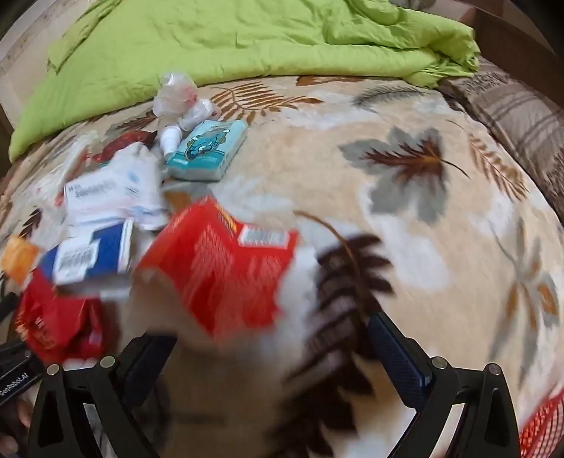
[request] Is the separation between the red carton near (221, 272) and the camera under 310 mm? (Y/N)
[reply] Y
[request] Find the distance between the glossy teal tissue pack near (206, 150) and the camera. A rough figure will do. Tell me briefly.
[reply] Estimated at 184 mm.
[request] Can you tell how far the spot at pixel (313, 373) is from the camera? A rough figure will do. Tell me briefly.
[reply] It's 99 mm away.
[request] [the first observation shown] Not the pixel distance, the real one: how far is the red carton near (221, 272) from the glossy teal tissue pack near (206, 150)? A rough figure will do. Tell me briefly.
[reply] Best guess: 116 mm.
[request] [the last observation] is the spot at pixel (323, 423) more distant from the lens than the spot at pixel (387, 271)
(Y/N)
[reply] N
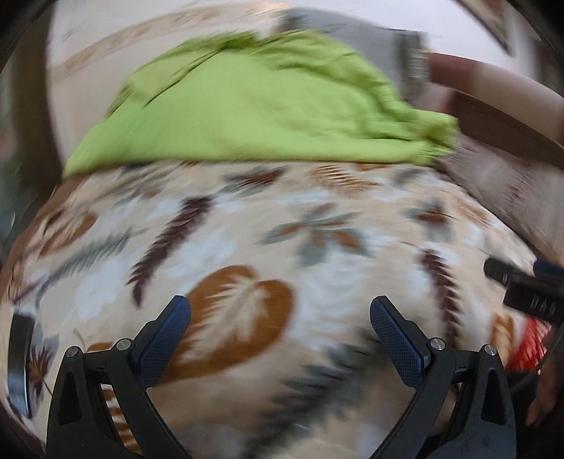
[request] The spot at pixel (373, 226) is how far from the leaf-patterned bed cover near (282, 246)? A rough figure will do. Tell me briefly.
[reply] I get 162 mm.
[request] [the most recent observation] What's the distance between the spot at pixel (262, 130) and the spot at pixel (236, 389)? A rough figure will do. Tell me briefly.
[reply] The distance is about 541 mm.
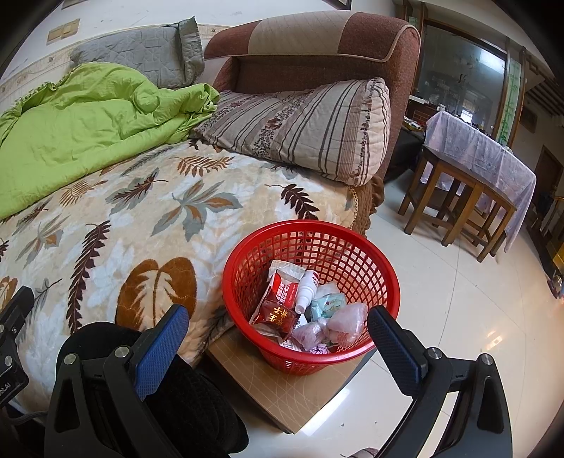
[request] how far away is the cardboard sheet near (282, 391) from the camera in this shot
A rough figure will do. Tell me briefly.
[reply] Close to 287 mm.
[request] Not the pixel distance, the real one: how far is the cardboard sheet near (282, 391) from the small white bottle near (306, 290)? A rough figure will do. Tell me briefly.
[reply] Roughly 172 mm in a straight line.
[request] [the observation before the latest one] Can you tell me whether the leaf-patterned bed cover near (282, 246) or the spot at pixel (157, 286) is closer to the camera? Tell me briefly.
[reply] The spot at pixel (157, 286) is the nearer one.
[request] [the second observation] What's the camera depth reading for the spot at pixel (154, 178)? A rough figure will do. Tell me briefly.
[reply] Estimated at 443 mm.
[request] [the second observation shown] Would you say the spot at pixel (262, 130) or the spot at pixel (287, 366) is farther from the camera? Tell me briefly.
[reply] It would be the spot at pixel (262, 130).
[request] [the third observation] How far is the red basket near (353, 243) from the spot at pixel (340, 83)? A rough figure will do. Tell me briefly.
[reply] 501 mm
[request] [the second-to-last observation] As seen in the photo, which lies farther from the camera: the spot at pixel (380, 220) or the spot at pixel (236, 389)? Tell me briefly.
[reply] That's the spot at pixel (380, 220).
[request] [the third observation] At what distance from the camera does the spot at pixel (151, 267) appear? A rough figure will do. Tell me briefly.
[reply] About 248 mm.
